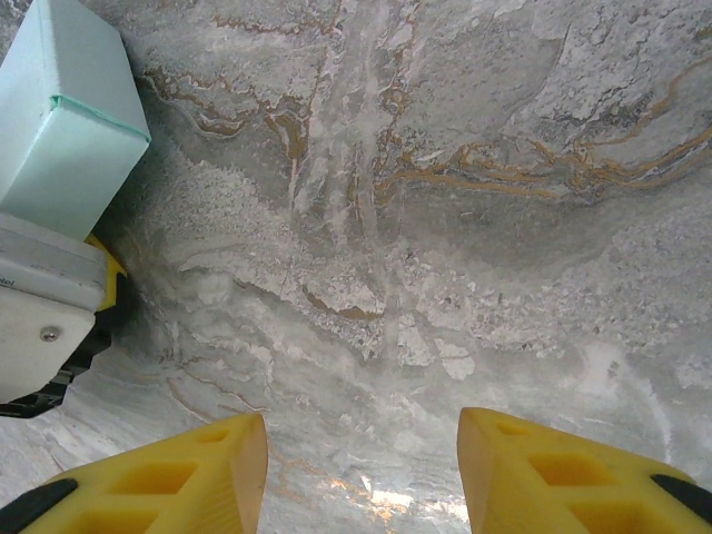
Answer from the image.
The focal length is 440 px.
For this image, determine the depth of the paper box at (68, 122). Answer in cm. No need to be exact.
~18 cm
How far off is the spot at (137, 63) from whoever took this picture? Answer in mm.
~248 mm
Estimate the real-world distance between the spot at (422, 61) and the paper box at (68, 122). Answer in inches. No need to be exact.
~6 in
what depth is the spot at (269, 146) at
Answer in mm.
~201 mm
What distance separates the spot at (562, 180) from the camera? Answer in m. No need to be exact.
~0.14 m
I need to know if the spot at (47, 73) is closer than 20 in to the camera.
yes
